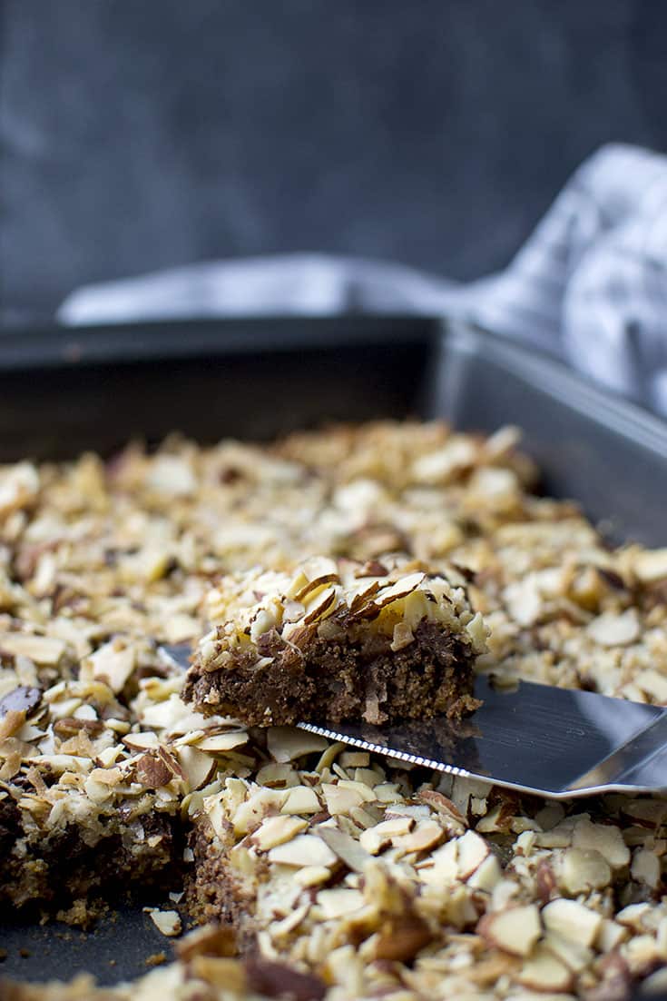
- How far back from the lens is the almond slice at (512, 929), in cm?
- 31.9 centimeters or so.
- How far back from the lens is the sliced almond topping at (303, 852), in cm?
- 33.9 centimeters or so.
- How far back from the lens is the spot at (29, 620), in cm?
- 41.7 centimeters or so.
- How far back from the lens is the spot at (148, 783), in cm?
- 36.1 centimeters or so.
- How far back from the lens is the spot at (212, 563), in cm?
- 45.0 centimeters or so.
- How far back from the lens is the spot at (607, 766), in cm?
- 35.0 centimeters or so.
